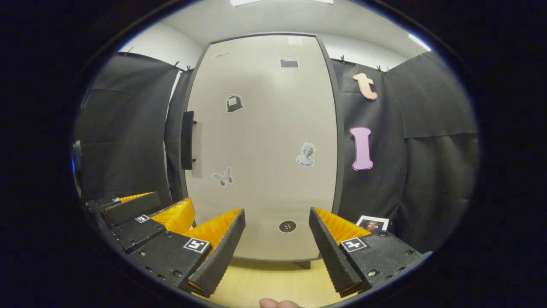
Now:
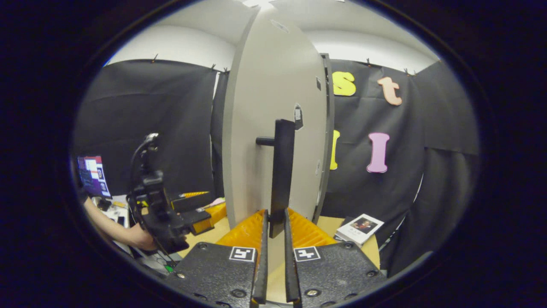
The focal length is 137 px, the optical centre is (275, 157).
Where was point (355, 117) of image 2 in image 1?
hidden
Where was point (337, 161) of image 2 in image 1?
hidden
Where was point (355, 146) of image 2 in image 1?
hidden
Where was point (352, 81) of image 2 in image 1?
hidden
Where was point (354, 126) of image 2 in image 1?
hidden
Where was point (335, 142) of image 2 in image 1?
hidden
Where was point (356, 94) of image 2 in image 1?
hidden
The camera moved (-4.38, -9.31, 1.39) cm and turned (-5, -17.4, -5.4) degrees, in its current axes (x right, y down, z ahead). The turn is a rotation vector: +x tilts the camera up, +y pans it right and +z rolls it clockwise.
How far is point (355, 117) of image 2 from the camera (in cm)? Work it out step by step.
Match in image 1: hidden, so can't triangulate
Depth by eye ≈ 75.7 cm
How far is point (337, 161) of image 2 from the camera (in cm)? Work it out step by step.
Match in image 1: hidden, so can't triangulate
Depth by eye ≈ 83.7 cm
